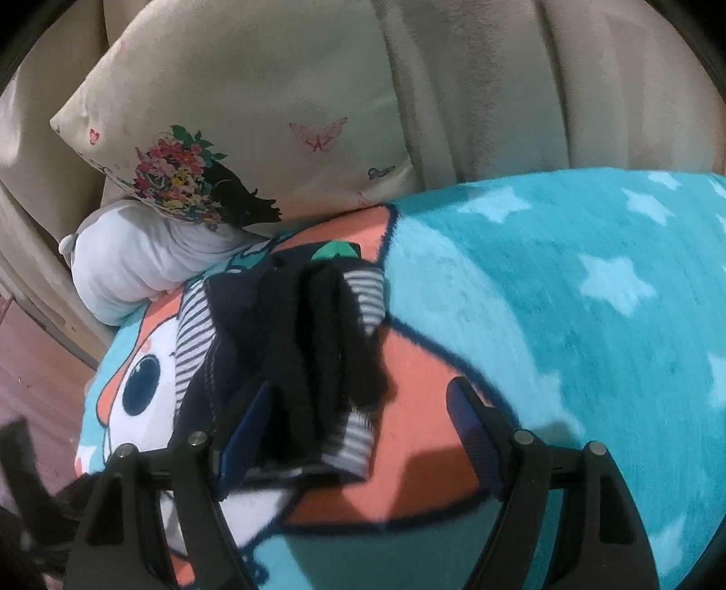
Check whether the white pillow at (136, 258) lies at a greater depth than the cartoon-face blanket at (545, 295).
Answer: Yes.
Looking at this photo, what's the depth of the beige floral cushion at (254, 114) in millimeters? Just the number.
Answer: 152
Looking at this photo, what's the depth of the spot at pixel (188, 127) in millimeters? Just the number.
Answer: 146
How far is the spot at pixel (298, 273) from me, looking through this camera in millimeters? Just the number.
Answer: 139
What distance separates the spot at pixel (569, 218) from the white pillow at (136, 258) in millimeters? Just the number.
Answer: 483
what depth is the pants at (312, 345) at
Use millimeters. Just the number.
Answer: 131
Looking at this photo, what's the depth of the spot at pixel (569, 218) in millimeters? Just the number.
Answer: 166
